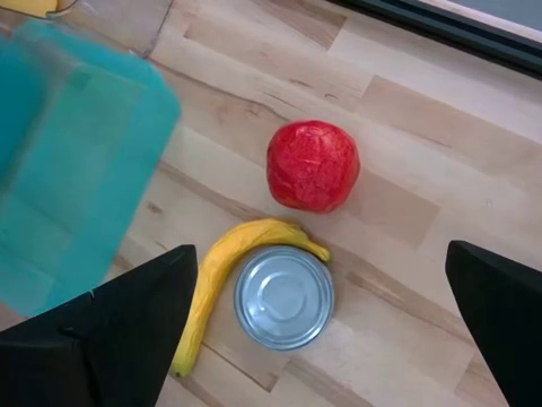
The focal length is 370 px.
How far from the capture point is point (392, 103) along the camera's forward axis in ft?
1.114

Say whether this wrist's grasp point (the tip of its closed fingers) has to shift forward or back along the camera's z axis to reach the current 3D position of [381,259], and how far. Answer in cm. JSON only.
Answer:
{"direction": "forward", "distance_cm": 21.2}

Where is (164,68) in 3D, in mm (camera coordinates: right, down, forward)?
(-119, -152, 422)

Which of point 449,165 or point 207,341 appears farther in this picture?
point 207,341

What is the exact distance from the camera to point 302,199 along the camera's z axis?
0.286 m

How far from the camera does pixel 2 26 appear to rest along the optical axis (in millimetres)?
499

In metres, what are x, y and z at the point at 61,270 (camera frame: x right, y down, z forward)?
(-0.191, 0.061, 0.348)

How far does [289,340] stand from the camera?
299 mm

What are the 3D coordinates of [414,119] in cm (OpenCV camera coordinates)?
(13.3, -7.8, 33.1)

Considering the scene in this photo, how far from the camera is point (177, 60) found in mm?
419

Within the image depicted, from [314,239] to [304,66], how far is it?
0.175 meters

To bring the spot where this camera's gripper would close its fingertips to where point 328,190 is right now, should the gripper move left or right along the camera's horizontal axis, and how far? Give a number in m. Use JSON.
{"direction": "right", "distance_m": 0.026}

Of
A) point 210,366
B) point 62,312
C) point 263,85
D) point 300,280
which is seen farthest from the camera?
point 263,85

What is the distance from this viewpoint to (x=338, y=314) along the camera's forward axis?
1.059ft

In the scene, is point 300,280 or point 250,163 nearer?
point 300,280

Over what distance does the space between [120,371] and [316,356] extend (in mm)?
281

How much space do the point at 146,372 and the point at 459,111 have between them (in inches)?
13.10

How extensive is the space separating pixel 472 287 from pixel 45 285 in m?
0.445

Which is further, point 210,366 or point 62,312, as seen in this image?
point 210,366

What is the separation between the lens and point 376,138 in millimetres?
339

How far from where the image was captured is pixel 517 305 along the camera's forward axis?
0.075 meters

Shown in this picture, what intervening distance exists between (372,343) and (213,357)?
0.485ft

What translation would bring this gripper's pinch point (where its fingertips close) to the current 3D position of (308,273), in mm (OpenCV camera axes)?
(14, 39, 199)

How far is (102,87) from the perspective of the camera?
44.3cm

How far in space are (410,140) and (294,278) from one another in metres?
0.163

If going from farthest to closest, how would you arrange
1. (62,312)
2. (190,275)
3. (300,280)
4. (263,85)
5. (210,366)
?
1. (263,85)
2. (210,366)
3. (300,280)
4. (190,275)
5. (62,312)

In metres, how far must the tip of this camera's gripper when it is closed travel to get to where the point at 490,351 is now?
0.046
